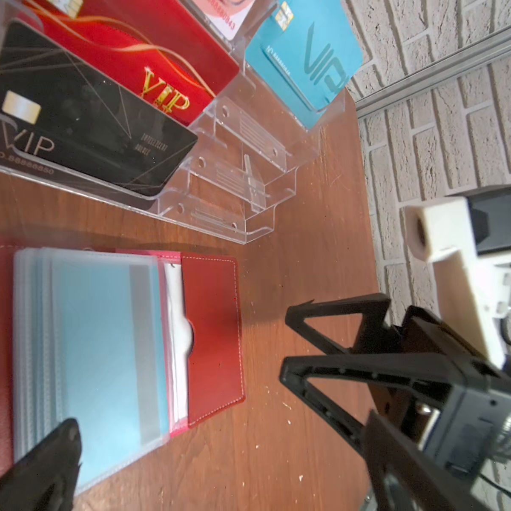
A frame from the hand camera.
Q: If the camera swivels sideways, in which direction, left or right, is the red VIP card @ 141,39 lost before it is ever centred?
A: right
Q: If someone blew on the red VIP card @ 141,39 from the side facing away from the middle of the photo, which way would it drift in the image, left or right?
A: right
Q: Viewed from the camera, which direction does the black VIP card @ 87,126 move if it trades places with the teal credit card @ 303,52: left or right?
A: right
